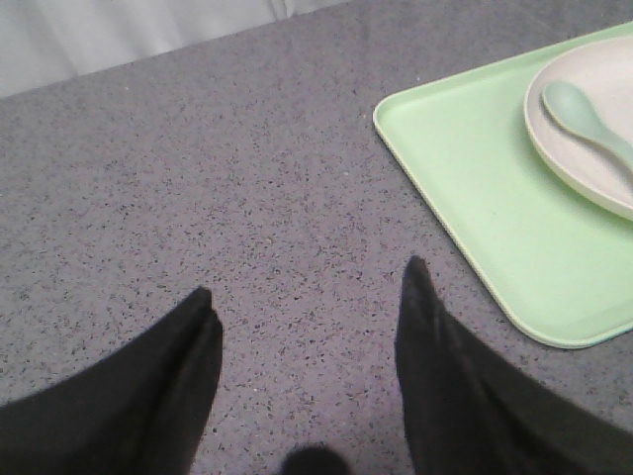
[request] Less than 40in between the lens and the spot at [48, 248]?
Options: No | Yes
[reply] Yes
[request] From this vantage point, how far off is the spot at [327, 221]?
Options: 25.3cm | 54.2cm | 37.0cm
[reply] 37.0cm
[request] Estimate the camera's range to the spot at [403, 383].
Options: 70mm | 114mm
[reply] 114mm
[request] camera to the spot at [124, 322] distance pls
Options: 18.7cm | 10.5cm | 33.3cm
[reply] 33.3cm
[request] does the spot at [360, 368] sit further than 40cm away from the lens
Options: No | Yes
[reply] No
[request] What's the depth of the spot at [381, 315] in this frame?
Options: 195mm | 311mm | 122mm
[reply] 311mm
